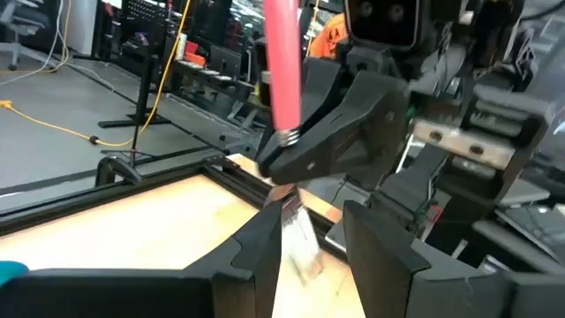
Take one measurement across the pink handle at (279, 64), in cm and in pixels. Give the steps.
Actual span: about 1.3 cm
Endpoints: (269, 65), (299, 63)
Apparent span = sqrt((299 - 269)^2 + (65 - 63)^2) = 30 px
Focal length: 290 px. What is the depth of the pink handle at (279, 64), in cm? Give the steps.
Distance from the camera = focal length * actual span / apparent span = 290 * 1.3 / 30 = 12.6 cm
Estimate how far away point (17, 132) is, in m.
2.020
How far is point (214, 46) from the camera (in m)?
2.261
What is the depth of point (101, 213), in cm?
39.0
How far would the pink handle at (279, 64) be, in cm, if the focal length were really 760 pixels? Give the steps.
Distance from the camera = focal length * actual span / apparent span = 760 * 1.3 / 30 = 32.9 cm
